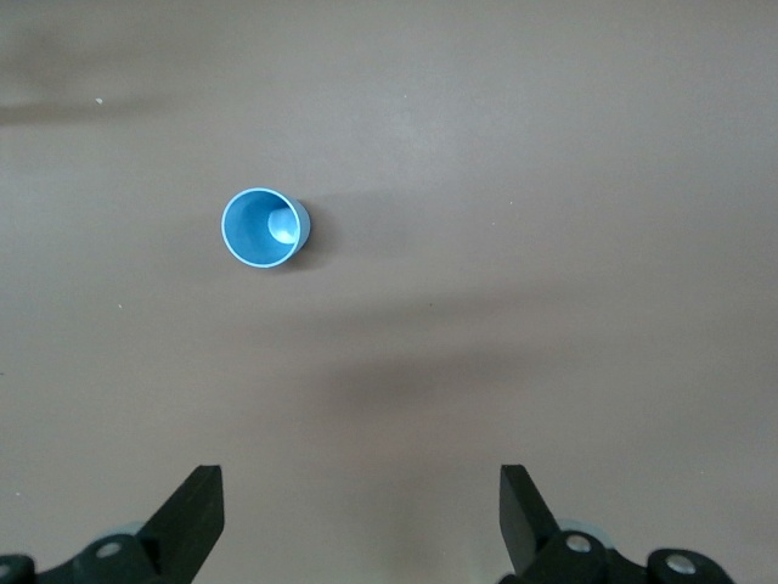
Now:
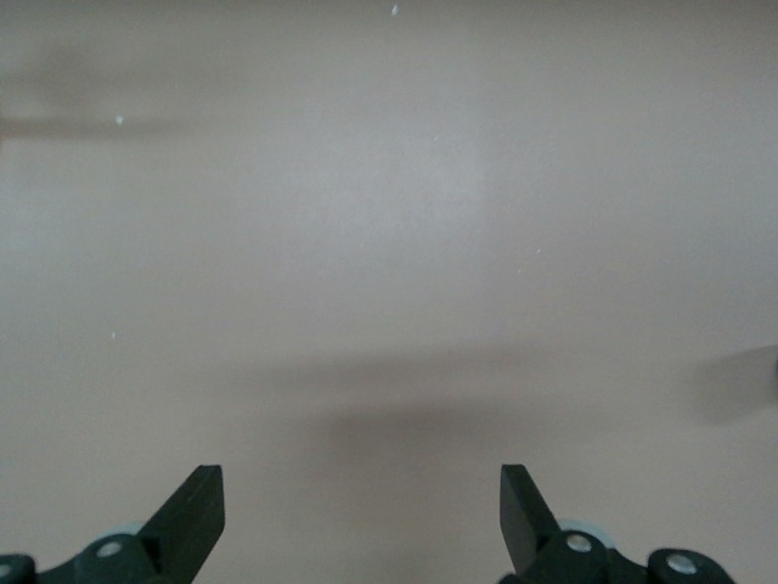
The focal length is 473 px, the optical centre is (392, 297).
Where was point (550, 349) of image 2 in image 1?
[527, 298]
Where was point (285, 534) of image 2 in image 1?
[291, 477]
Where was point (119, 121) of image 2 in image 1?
[100, 102]
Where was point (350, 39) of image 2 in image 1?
[314, 2]
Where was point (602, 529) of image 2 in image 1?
[583, 462]
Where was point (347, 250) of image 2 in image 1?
[326, 213]
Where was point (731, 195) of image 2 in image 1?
[705, 135]
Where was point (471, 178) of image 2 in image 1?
[442, 135]
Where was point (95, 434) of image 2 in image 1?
[113, 397]
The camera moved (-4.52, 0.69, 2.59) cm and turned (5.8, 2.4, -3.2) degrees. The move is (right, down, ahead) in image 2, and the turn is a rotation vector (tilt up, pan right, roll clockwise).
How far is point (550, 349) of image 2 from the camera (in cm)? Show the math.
Match in image 1: (527, 298)
Lens distortion: small
Corrected for the turn = (527, 298) rotated by (-5.8, -2.4, 3.2) degrees = (505, 353)
Disparity in x = 505 − 550 = -45 px
Pixels from centre = 505 − 392 = 113 px
Depth = (focal length × move right − pixels from centre × move ahead) / disparity = (473 × (-4.52) − 113 × 2.59) / (-45) = (-2137.96 − 292.67) / (-45) = -2430.63 / (-45) = 54.0 cm
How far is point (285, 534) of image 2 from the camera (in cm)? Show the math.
Match in image 1: (291, 477)
Lens distortion: small
Corrected for the turn = (291, 477) rotated by (-5.8, -2.4, 3.2) degrees = (253, 530)
Disparity in x = 253 − 285 = -32 px
Pixels from centre = 253 − 392 = -139 px
Depth = (focal length × move right − pixels from centre × move ahead) / disparity = (473 × (-4.52) − (-139) × 2.59) / (-32) = (-2137.96 − (-360.01)) / (-32) = -1777.95 / (-32) = 55.6 cm
